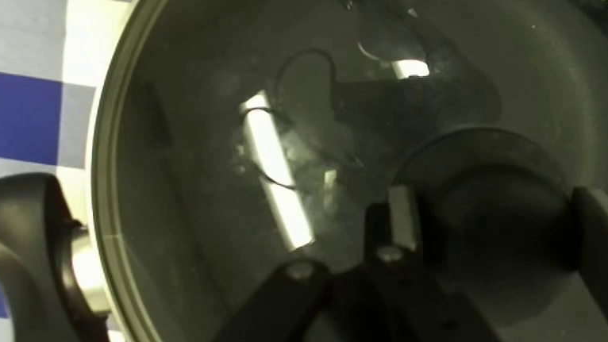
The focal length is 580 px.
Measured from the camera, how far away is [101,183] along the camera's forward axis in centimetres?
20.7

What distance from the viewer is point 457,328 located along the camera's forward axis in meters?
0.093

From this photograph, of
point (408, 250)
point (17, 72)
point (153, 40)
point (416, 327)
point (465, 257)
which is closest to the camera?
point (416, 327)

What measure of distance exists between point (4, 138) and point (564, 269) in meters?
0.283

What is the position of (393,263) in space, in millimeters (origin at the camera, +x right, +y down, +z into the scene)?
(19, 19, 122)

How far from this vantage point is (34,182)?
22.4 centimetres

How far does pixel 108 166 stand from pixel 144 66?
36 mm

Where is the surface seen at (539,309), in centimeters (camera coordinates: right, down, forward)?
(6.6, 3.9, 15.7)

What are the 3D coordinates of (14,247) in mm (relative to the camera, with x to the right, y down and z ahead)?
(-98, 26, 218)

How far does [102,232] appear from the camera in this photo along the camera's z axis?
20.9 cm

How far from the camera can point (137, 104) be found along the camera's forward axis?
209mm

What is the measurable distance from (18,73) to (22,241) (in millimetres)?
128

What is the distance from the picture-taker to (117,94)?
20.4 cm

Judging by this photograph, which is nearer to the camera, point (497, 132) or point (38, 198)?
point (497, 132)

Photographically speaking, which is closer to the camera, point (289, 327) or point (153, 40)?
point (289, 327)

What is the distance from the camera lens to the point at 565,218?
152mm

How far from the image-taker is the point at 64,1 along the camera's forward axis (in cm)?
30.3

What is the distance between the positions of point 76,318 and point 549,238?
170 mm

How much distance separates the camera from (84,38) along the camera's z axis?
306 millimetres

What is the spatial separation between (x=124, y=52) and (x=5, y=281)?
0.091 metres

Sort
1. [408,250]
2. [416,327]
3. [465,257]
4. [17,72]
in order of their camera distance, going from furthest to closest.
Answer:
[17,72] > [465,257] > [408,250] > [416,327]

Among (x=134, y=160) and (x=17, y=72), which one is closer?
(x=134, y=160)

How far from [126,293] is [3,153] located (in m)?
0.151
